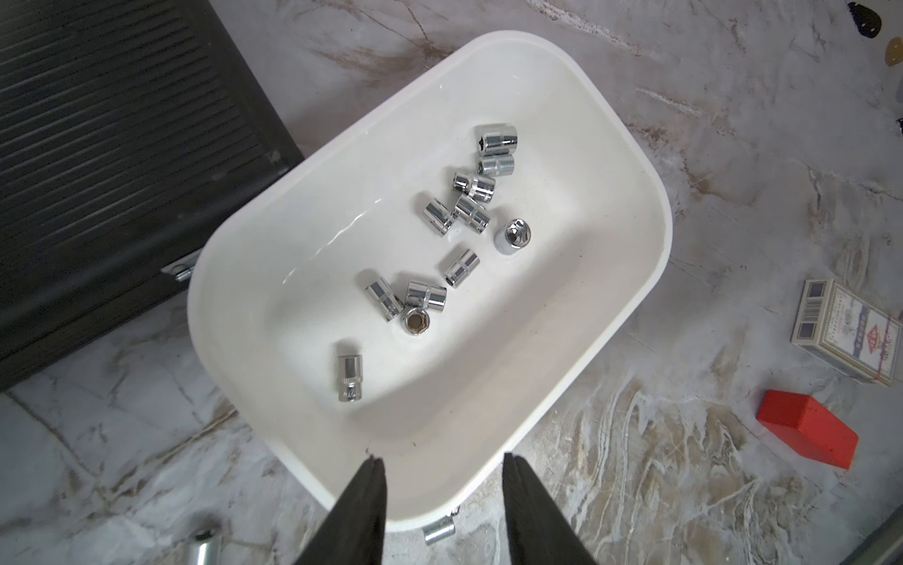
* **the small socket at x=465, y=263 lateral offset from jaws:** Right by 1.3 cm.
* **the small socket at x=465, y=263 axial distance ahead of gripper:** 13.9 cm.
